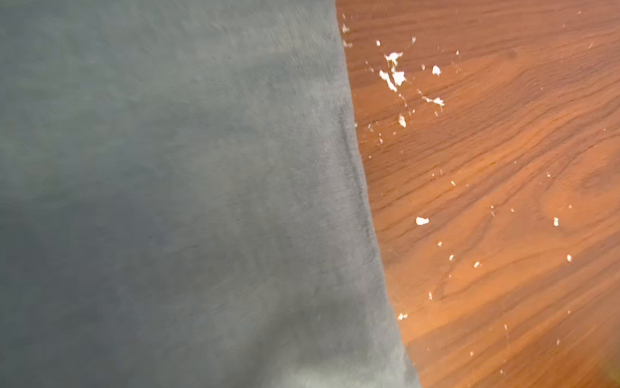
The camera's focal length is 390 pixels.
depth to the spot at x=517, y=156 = 20.7 cm
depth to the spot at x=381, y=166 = 17.8 cm
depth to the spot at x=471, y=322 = 19.4 cm
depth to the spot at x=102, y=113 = 13.6 cm
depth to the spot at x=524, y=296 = 20.6 cm
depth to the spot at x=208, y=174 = 14.5 cm
